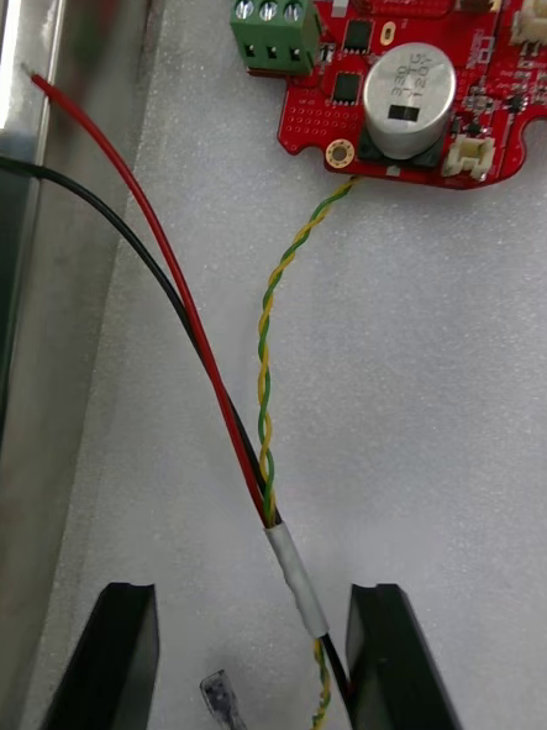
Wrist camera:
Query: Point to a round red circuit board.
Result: (415, 67)
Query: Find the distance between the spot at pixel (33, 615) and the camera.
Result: about 4.9 in
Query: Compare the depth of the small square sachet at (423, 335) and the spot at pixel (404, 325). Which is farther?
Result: not in this picture
